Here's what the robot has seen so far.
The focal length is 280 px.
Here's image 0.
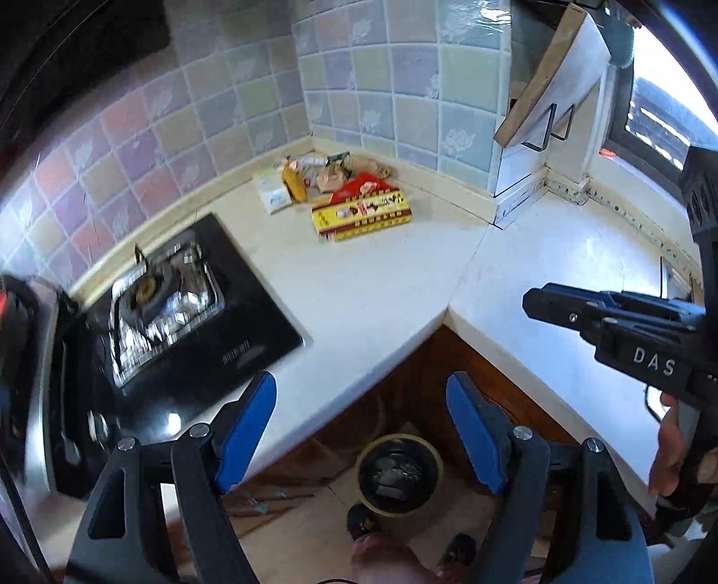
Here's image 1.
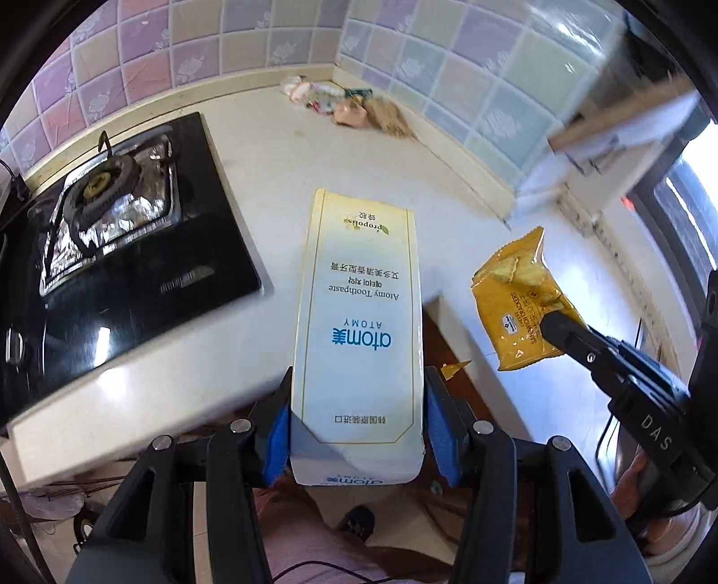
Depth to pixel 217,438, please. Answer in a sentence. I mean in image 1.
Pixel 217,438 sits about 6.8 cm away.

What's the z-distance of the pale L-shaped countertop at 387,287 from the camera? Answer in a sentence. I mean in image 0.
I'd estimate 34.0 cm.

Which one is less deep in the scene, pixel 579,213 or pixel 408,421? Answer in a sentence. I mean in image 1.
Pixel 408,421 is closer to the camera.

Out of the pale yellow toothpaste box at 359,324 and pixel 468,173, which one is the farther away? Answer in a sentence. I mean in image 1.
Pixel 468,173 is more distant.

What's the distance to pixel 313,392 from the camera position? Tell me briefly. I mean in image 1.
About 9.4 cm.

